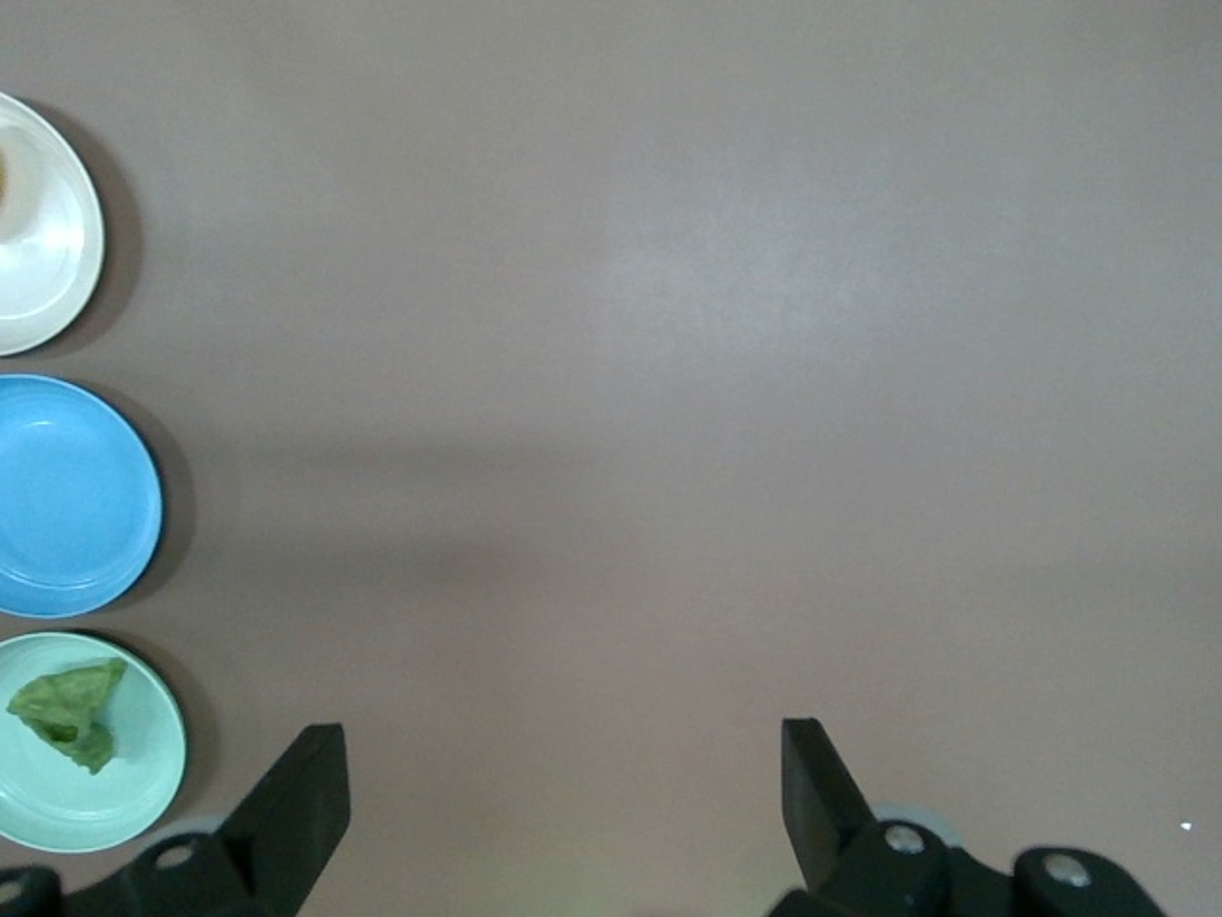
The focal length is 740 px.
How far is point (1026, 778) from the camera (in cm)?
66.6
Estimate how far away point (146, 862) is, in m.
0.101
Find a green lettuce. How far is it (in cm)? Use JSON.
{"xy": [62, 705], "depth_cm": 57.9}
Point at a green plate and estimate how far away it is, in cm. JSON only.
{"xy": [62, 810], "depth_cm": 63.8}
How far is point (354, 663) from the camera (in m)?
0.636
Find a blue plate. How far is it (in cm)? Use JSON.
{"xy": [79, 476], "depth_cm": 59.8}
